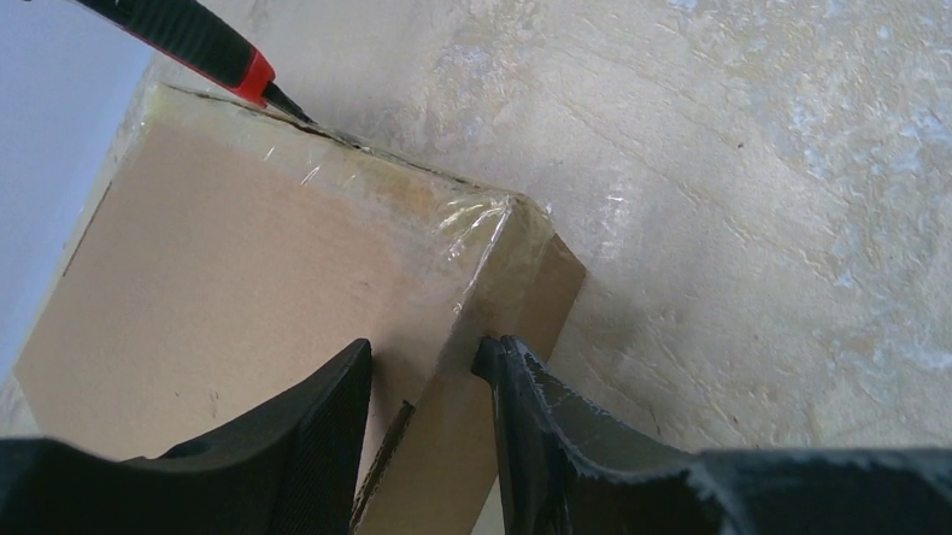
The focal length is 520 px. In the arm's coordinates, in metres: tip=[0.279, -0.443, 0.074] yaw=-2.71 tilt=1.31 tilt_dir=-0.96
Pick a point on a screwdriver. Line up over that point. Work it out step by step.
Screwdriver: pixel (175, 36)
Spot straight below the gripper: (438, 343)
Gap right in the picture ≈ -0.034 m
Gap up in the picture ≈ 0.073 m
Picture right, in the arm's axes = (cos(yaw), sin(yaw)) = (cos(-2.71), sin(-2.71)) = (-0.908, -0.418)
Picture up, in the arm's axes = (-sin(yaw), cos(yaw)) = (0.418, -0.908)
Move = gap right × picture right + gap up × picture up = -0.034 × (-0.908, -0.418) + 0.073 × (0.418, -0.908) = (0.061, -0.052) m
New position = tip + move = (0.279, -0.443) + (0.061, -0.052) = (0.340, -0.495) m
Distance to move = √(0.061² + (-0.052)²) = 0.080 m
Lined up already (within 0.02 m)? 0.080 ≥ 0.02, so no
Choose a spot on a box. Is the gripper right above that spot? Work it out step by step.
Box: pixel (278, 245)
Spot straight below the gripper: (438, 343)
Gap right in the picture ≈ -0.062 m
Gap up in the picture ≈ 0.042 m
Picture right, in the arm's axes = (cos(yaw), sin(yaw)) = (cos(-2.71), sin(-2.71)) = (-0.908, -0.418)
Picture up, in the arm's axes = (-sin(yaw), cos(yaw)) = (0.418, -0.908)
Move = gap right × picture right + gap up × picture up = -0.062 × (-0.908, -0.418) + 0.042 × (0.418, -0.908) = (0.074, -0.012) m
New position = tip + move = (0.279, -0.443) + (0.074, -0.012) = (0.353, -0.455) m
Distance to move = √(0.074² + (-0.012)²) = 0.075 m
Lined up (within 0.02 m)? 0.075 ≥ 0.02, so no
